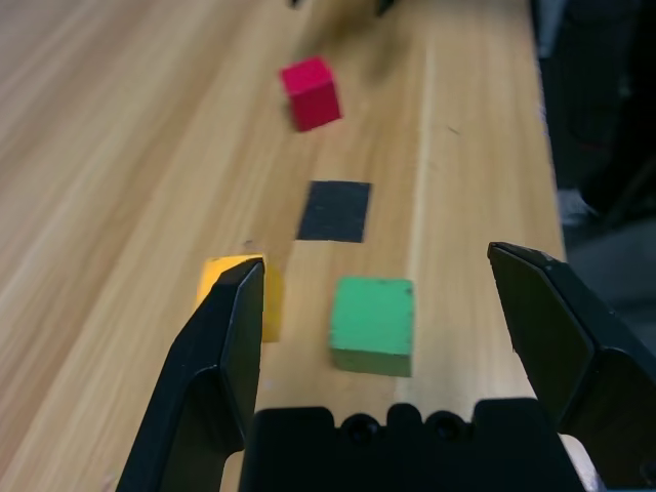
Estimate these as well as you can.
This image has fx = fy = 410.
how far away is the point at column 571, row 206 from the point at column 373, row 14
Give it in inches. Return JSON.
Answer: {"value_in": 32.3}
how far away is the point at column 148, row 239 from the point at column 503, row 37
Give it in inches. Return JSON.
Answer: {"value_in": 14.1}
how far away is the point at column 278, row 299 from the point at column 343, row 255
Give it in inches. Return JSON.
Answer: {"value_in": 2.1}
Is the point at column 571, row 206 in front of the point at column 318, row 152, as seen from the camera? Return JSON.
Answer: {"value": false}
